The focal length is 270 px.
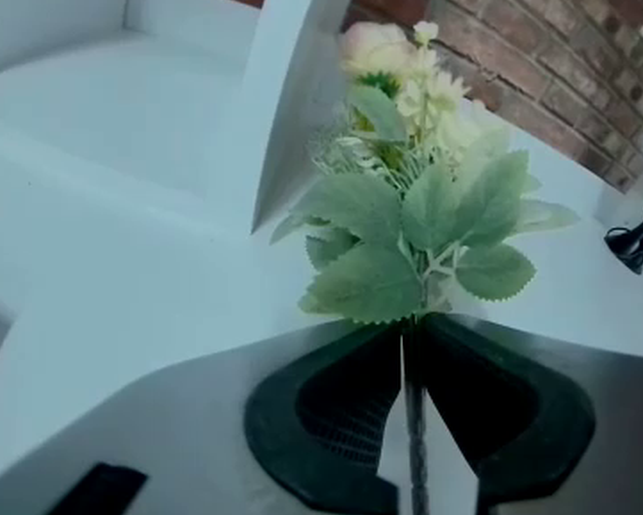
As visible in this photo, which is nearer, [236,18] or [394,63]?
[394,63]

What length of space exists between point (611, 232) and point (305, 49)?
56.1 cm

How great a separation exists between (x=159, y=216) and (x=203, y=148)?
0.060 m

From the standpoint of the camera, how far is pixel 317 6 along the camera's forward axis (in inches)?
2.93

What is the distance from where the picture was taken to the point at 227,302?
4.85 inches

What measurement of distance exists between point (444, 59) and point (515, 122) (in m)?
0.175

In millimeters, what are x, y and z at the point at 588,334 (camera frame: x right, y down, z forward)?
(217, 84, 163)

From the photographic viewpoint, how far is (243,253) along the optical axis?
14.0 centimetres

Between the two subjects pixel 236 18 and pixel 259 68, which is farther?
pixel 236 18

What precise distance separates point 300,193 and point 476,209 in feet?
0.376

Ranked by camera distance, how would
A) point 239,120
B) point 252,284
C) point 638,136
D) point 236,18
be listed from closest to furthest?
point 239,120 < point 252,284 < point 236,18 < point 638,136

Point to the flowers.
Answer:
[406,202]

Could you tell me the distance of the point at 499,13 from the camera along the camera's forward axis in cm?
21.0

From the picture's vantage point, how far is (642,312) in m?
0.197

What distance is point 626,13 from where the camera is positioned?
0.414 ft

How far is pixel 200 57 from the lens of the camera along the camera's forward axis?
241mm

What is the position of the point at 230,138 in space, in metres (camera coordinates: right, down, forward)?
(-0.039, -0.046, 0.105)

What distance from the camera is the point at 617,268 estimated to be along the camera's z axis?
25.6cm
